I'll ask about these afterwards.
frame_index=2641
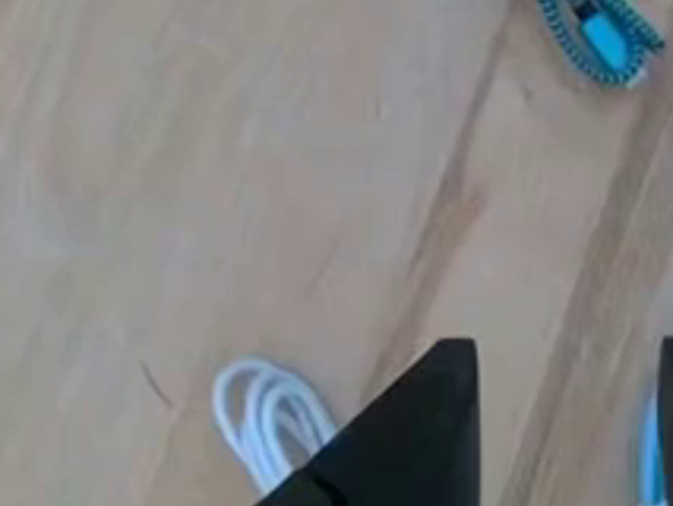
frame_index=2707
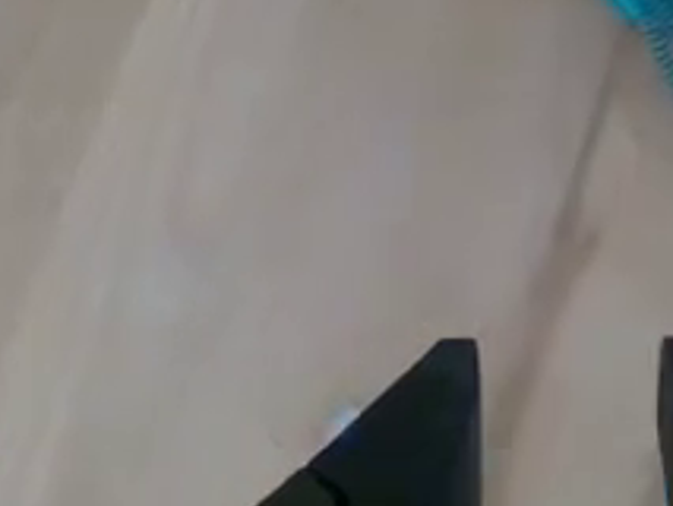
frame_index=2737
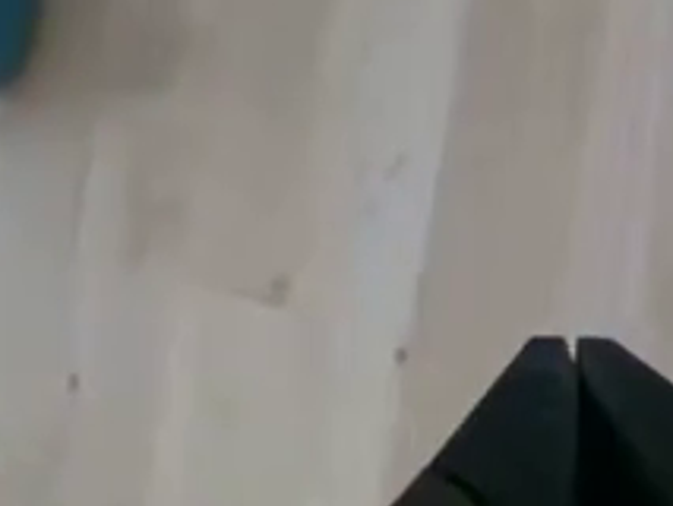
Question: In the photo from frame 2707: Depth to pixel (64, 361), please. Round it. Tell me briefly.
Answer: The depth of pixel (64, 361) is 0.31 meters.

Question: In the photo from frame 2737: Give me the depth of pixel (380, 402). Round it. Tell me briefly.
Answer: The scene depth at pixel (380, 402) is 0.35 meters.

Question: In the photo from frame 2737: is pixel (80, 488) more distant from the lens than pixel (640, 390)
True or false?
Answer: True.

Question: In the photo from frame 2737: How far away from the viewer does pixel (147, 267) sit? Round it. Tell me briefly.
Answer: The distance between the lens and pixel (147, 267) is 0.39 meters.

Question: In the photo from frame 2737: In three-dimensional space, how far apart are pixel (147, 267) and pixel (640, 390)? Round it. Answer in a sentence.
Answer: Measured point to point, pixel (147, 267) and pixel (640, 390) are 0.32 meters apart.

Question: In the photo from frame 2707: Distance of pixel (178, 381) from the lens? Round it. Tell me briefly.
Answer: The depth of pixel (178, 381) is 0.31 meters.

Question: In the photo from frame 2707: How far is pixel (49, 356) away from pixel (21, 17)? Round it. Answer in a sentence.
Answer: A straight line from pixel (49, 356) to pixel (21, 17) would be 0.10 meters long.

